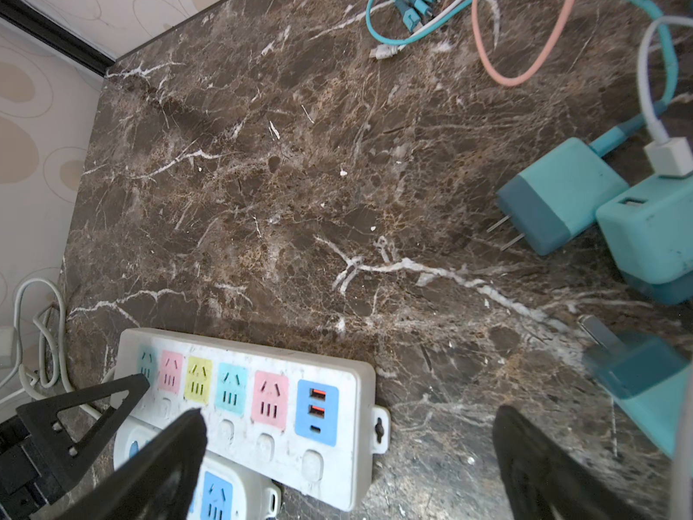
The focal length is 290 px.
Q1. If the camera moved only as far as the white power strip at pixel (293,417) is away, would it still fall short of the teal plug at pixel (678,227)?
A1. No

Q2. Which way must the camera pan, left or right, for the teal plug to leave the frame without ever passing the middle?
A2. Left

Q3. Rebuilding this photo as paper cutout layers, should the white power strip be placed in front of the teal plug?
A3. No

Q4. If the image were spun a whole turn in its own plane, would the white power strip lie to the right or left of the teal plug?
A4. Left

